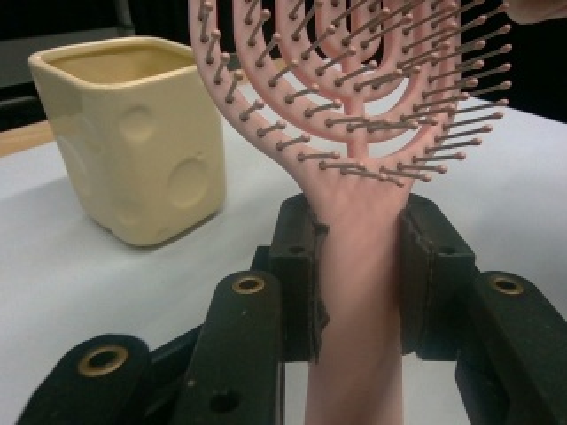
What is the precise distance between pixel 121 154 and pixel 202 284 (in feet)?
0.285

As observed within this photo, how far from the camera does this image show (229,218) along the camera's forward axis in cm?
28.8

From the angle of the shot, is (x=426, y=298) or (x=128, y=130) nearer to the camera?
(x=426, y=298)

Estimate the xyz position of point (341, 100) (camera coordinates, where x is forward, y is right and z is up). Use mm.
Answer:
(86, 13, 25)

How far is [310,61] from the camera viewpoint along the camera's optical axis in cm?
8.3

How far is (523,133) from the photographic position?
422 millimetres

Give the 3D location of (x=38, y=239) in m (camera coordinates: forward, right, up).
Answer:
(0.267, -0.160, -0.018)

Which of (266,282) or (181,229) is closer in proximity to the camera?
(266,282)

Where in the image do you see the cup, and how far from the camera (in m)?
(133, 140), 0.209 m

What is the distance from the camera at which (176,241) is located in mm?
267

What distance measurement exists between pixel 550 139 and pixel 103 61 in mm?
448

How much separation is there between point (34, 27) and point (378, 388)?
1.875 m

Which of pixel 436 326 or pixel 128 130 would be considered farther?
pixel 128 130

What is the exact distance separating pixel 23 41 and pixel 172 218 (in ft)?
5.418

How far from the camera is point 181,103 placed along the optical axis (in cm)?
22.0

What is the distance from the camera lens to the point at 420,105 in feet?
0.272

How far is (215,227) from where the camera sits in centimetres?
28.0

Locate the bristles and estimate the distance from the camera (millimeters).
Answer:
[360, 98], 84 millimeters

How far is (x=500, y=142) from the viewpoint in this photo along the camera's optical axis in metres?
0.401
